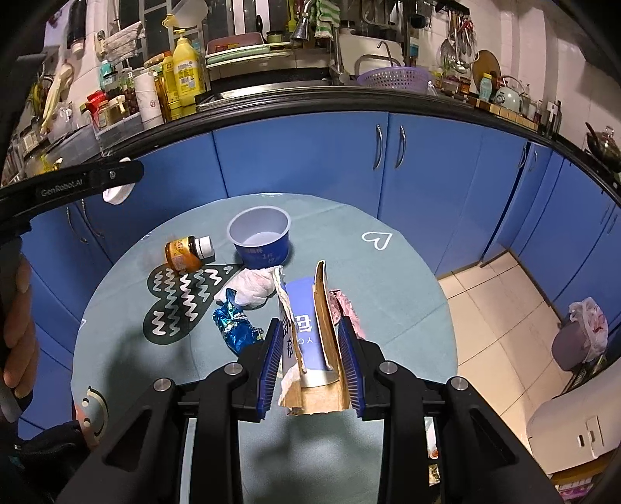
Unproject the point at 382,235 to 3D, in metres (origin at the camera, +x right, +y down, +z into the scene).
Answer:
(0.112, -0.044, 0.358)

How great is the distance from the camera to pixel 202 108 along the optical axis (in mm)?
376

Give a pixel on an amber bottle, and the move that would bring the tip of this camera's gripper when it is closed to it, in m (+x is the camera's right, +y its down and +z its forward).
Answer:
(186, 254), offset (-0.171, -0.049, 0.170)

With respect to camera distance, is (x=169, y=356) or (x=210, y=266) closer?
(x=169, y=356)

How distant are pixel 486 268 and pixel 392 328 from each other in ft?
3.946

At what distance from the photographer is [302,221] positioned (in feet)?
1.271

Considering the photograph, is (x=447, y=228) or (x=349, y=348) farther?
(x=447, y=228)

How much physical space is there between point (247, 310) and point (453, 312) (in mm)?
957

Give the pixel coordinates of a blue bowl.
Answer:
(260, 240)

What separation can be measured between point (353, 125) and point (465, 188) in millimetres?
482

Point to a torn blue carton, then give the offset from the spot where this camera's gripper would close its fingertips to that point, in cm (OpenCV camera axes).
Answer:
(311, 330), offset (-0.1, -0.2, -0.8)

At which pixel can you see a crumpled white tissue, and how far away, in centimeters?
(252, 287), 26.7 centimeters

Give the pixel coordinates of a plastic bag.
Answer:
[593,328]

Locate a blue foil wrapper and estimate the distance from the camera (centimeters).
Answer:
[237, 330], 22.8 centimeters

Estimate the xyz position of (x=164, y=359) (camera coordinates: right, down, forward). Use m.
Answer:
(-0.170, 0.113, 0.226)

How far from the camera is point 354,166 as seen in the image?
1.650 feet

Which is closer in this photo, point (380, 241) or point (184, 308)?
point (184, 308)

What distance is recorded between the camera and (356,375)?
0.075 metres

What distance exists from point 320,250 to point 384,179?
333 mm

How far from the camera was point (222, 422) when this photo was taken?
50mm

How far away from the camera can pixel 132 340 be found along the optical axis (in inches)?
9.46

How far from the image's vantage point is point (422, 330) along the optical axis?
0.793ft

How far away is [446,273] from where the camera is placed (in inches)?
39.57
